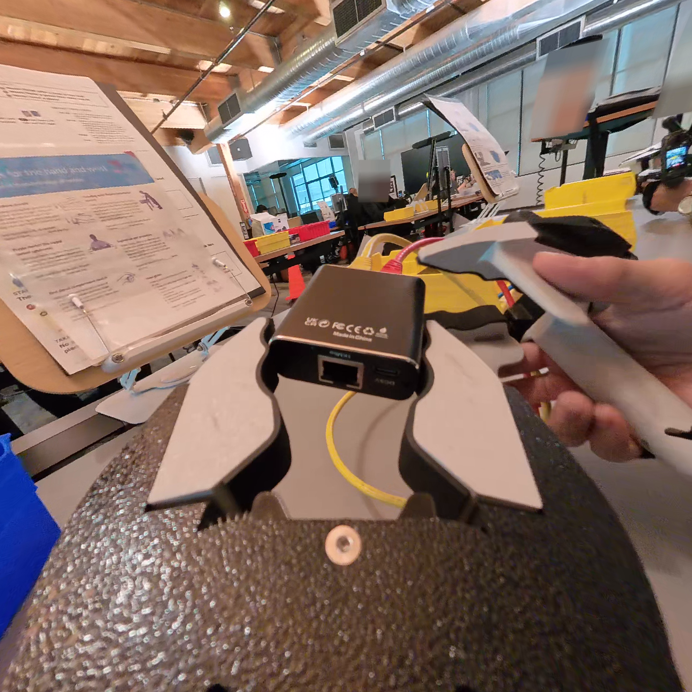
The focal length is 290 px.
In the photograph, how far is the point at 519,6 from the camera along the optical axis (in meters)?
3.811

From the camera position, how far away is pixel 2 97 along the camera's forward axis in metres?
0.381

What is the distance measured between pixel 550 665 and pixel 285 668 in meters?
0.034

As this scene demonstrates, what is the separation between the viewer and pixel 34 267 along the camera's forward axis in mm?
330

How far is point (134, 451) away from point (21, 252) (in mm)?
429

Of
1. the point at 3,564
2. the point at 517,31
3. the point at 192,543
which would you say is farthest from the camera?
the point at 517,31

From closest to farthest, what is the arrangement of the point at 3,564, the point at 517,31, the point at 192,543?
the point at 192,543 < the point at 3,564 < the point at 517,31

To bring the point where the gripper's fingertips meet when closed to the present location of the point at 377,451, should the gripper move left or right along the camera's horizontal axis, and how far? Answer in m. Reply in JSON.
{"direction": "right", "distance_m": 0.029}

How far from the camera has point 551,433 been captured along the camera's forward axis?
0.073 metres

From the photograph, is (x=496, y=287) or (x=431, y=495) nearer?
(x=431, y=495)

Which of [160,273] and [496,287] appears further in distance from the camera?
[160,273]

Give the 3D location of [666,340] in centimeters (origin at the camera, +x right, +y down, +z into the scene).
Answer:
(15.2, -0.3, 13.8)

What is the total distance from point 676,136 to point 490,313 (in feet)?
3.416

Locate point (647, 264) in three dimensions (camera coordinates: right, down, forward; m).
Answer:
(0.134, -0.036, 0.129)

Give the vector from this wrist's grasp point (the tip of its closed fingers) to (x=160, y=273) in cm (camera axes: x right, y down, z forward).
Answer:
(-26.3, -9.2, 26.9)

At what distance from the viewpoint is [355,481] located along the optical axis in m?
0.227

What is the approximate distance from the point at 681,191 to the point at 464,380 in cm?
113.9

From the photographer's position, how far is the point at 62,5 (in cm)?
280.6

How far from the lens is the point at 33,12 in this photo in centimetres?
269.2

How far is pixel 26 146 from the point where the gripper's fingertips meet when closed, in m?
0.526

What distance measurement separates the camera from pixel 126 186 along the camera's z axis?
0.427m

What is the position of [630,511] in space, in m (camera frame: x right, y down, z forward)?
(0.177, 0.103, 0.181)

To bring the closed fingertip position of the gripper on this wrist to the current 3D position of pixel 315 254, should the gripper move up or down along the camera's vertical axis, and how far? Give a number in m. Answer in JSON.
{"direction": "up", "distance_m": 0.726}

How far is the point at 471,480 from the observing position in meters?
0.063

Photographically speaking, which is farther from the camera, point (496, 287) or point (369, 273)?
point (496, 287)

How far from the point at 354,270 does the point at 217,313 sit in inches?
13.78

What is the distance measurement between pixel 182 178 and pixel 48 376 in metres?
0.367
